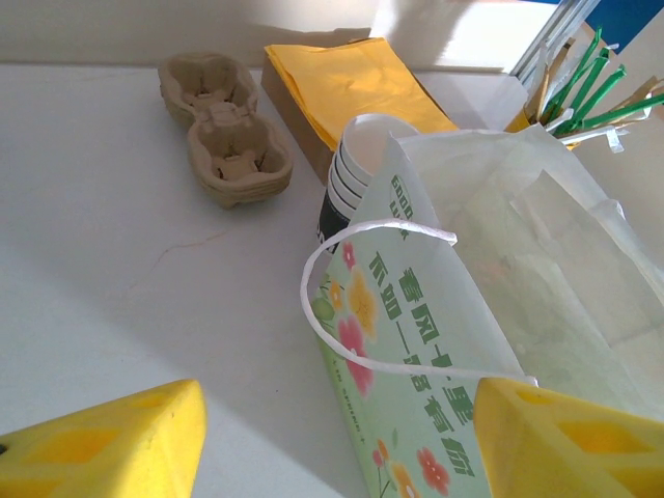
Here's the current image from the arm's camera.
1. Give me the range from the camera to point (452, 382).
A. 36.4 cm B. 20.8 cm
B
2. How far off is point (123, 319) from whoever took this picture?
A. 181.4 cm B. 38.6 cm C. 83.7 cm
B
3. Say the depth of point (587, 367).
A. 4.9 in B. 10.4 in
B
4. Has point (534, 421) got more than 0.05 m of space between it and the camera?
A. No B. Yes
B
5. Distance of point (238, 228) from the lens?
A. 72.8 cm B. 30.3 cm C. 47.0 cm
C
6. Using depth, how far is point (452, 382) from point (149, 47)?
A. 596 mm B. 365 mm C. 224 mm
A
